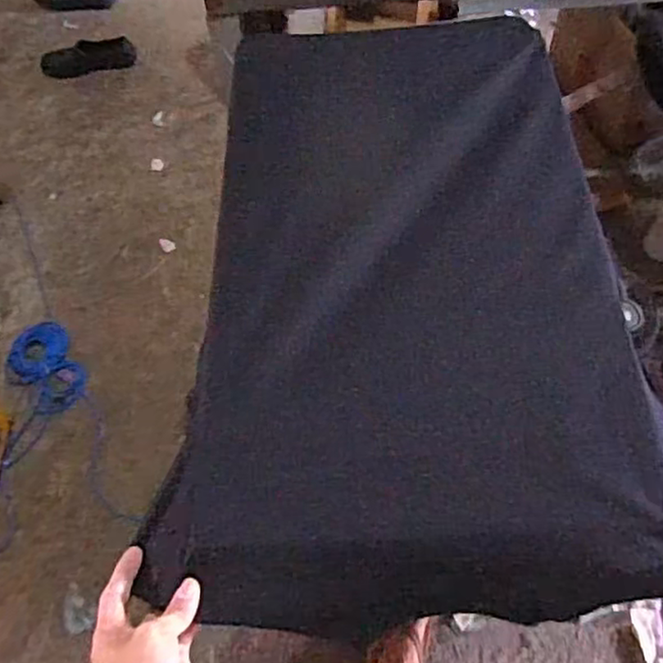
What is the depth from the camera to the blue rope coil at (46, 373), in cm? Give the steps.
Edges: (26, 327), (64, 411)
True size across the view ~ 22.4 cm
Size in the image = sqrt((64 - 26)**2 + (411 - 327)**2) = 92 px
Focal length ~ 660 px
Depth = focal length * true size / size in the image = 660 * 22.4 / 92 = 160.7 cm
